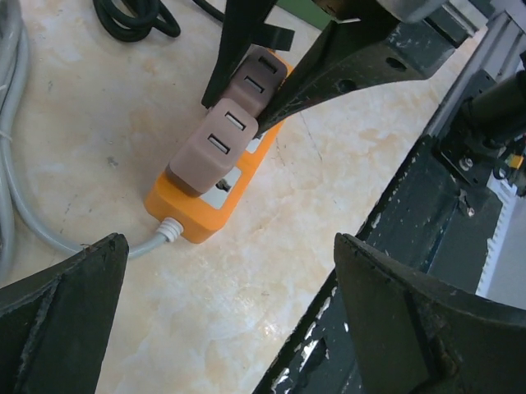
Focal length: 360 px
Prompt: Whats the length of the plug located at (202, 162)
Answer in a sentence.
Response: Tip to tip, the plug located at (202, 162) measures about 57 millimeters.

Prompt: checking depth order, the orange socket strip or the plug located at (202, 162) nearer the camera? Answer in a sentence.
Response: In the comparison between the orange socket strip and the plug located at (202, 162), the closer to the camera is the plug.

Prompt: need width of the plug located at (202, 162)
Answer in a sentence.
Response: The width of the plug located at (202, 162) is 26 millimeters.

